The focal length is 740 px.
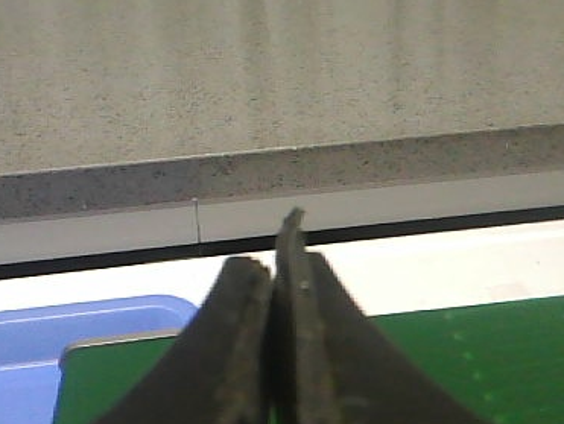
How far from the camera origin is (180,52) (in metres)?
0.790

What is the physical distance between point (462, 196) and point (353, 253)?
104 mm

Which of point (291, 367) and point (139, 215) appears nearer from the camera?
point (291, 367)

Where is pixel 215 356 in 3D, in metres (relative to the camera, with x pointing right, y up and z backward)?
(-0.008, -0.016, -0.088)

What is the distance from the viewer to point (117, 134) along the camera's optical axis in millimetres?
616

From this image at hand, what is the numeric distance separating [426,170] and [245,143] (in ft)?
0.488

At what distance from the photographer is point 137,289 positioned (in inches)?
23.23

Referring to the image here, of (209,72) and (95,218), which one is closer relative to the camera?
(95,218)

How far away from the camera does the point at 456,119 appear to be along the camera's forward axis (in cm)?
61.4

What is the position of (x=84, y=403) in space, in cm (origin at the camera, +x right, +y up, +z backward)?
(-10.2, -9.8, -40.0)

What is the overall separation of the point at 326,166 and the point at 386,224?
0.282 feet

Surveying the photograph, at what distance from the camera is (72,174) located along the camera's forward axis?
0.571 meters

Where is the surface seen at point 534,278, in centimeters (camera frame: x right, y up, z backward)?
(19.5, -5.1, -59.0)

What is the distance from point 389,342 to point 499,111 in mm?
564

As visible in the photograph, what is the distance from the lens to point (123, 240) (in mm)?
619

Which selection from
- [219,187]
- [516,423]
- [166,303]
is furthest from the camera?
[219,187]

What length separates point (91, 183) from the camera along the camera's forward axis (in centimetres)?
57.7

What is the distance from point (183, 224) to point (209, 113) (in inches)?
4.02

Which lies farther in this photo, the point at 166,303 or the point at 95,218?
the point at 95,218

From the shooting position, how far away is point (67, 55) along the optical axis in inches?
31.23

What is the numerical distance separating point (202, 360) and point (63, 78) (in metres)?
0.698

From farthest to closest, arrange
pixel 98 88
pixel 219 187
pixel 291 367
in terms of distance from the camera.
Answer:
pixel 98 88
pixel 219 187
pixel 291 367

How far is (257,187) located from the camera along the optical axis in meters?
0.598
